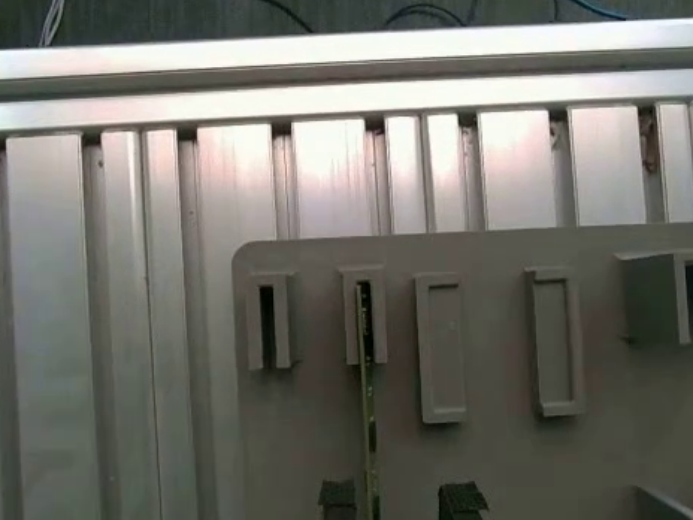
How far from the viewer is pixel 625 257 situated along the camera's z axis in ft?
0.795

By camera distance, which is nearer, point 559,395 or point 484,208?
point 559,395

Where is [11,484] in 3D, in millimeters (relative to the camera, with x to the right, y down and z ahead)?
(-138, 93, 242)

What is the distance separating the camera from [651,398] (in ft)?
0.787

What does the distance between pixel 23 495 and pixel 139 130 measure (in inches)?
6.26

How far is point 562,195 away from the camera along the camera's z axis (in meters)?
0.256

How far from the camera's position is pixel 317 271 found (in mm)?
242

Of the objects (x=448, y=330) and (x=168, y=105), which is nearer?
(x=448, y=330)

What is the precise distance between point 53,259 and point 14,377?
52 millimetres

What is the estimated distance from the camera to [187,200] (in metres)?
0.255

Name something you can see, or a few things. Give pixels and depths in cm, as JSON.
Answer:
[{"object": "grey fixture plate", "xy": [513, 481], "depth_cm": 23.6}]

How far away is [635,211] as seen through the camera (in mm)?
252

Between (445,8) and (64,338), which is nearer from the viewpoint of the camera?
(64,338)

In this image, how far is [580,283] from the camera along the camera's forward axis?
0.795 ft

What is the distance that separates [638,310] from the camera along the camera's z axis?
230 mm

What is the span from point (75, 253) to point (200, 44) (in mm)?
103

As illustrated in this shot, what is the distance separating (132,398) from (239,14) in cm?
101.5

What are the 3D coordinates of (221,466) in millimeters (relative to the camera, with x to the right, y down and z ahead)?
(-52, 86, 243)
